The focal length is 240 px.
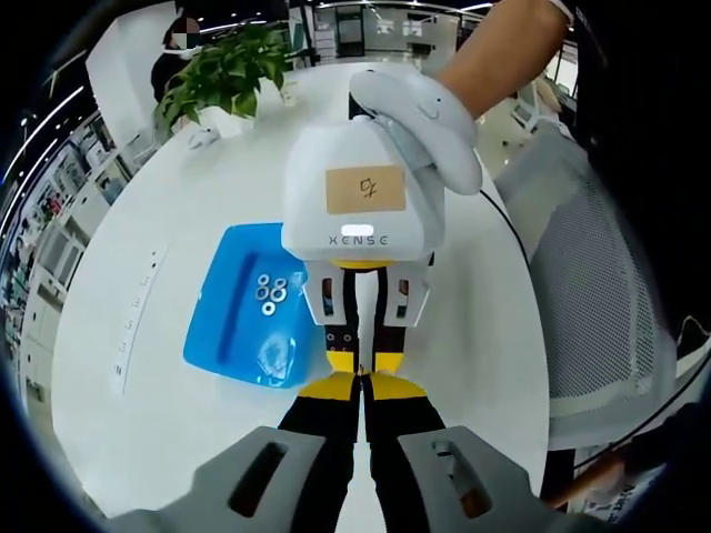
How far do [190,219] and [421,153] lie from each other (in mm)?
439

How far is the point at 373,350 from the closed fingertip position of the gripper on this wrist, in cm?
5.1

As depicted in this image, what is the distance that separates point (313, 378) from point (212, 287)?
0.474 ft

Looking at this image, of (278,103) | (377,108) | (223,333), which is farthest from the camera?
(278,103)

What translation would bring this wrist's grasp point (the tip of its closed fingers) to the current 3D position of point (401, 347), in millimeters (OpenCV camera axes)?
(26, -2, 44)

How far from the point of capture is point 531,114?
125.5 centimetres

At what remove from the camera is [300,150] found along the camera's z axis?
80 mm

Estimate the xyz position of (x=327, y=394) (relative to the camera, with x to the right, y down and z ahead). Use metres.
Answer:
(-0.013, 0.050, 0.083)

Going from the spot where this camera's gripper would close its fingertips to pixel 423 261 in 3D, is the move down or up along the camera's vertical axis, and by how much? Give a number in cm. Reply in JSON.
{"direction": "up", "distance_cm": 6.2}

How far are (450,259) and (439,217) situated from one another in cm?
20.1

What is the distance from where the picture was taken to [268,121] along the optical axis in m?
0.559

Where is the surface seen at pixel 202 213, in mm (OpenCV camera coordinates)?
(-289, -99, 353)

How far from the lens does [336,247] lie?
7.6 centimetres

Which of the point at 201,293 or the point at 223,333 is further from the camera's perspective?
the point at 223,333

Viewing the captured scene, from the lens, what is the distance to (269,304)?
9.79 inches

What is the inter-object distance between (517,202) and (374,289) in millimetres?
302

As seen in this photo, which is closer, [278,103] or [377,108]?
[377,108]

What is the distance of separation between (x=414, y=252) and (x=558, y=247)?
32.7 centimetres

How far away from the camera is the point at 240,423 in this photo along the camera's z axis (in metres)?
0.179

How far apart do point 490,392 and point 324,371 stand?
16.9 centimetres

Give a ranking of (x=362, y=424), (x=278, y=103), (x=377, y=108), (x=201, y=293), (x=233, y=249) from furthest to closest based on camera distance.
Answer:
(x=278, y=103) → (x=233, y=249) → (x=201, y=293) → (x=362, y=424) → (x=377, y=108)

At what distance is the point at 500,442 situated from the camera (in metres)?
0.154

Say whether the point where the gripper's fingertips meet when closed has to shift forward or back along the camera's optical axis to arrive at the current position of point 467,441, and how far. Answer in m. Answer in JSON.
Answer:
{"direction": "back", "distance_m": 0.068}

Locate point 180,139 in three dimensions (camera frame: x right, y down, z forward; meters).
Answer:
(-0.743, -0.531, 0.645)

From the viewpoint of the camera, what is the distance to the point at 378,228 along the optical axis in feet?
0.241

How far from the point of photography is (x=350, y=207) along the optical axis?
0.239ft
